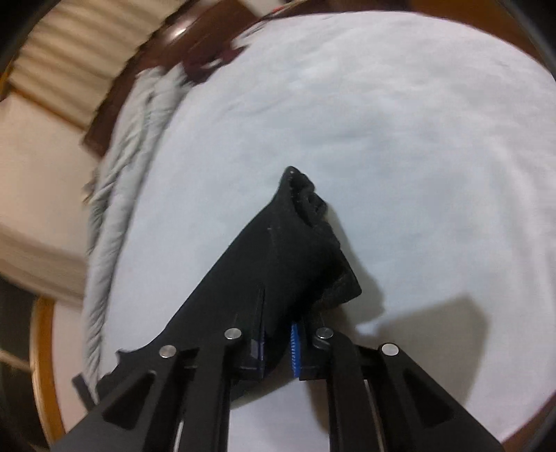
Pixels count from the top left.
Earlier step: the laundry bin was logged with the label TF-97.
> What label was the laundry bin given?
The laundry bin was given the label TF-97.
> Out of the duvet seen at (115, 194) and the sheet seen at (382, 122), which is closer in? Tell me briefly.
Looks like the sheet.
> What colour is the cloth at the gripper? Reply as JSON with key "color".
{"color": "black"}
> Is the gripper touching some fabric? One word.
Yes
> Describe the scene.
A black gripper is at a bunched-up piece of black cloth lying on a broad, pale, bed-like surface. The pale covering is smooth in the middle and wrinkled toward the left side. Blurred brown and beige shapes are visible around the edges.
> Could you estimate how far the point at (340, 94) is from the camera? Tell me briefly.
The camera is 26.4cm from the point at (340, 94).
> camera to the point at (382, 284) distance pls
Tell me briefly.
Roughly 15.8cm from the viewpoint.
